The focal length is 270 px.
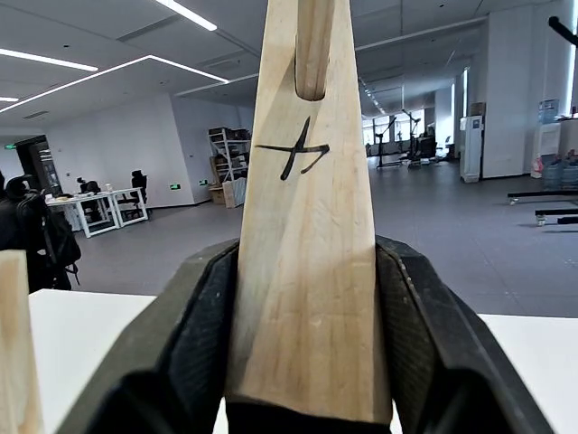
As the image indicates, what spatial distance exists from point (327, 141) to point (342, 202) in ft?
0.073

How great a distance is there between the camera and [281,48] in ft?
0.347

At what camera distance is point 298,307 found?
0.073 metres

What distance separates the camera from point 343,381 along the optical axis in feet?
0.221

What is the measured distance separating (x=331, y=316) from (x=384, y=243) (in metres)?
0.026

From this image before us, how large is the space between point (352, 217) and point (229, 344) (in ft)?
0.163

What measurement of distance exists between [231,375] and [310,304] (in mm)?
27

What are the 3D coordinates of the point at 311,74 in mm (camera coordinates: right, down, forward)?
(4, -51, 91)

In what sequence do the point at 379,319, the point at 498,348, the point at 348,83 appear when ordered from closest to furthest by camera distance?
the point at 498,348
the point at 379,319
the point at 348,83

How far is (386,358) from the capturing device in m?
0.070

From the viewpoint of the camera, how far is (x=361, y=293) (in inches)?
2.93

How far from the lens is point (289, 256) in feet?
0.253

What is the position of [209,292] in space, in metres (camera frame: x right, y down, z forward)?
(-0.021, 0.015, 0.064)

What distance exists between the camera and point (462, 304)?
0.058 meters

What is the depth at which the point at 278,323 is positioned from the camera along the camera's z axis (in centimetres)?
7.3

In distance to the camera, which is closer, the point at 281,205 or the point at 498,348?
the point at 498,348

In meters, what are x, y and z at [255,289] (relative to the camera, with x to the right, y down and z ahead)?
(-0.012, 0.017, 0.076)

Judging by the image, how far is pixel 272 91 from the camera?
9.9 cm

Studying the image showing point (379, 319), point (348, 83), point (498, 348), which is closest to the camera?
point (498, 348)

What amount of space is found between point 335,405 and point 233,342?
3.0 centimetres

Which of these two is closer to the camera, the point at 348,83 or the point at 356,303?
the point at 356,303

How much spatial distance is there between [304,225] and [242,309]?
0.097 ft
